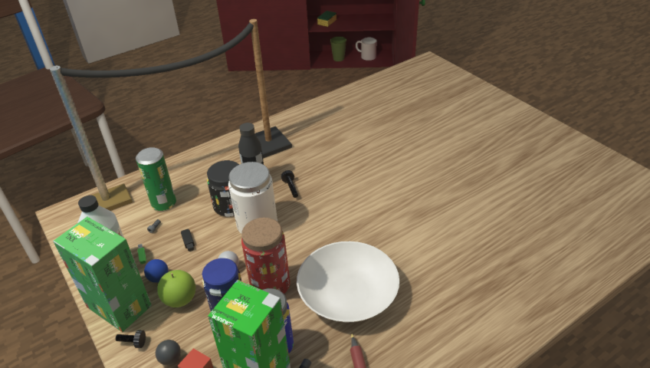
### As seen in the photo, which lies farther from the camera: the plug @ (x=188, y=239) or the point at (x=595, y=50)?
the point at (x=595, y=50)

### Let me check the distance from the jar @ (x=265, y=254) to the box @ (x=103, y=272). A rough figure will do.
10 inches

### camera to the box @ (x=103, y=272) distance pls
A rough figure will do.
35 inches

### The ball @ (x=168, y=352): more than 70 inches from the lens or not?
no

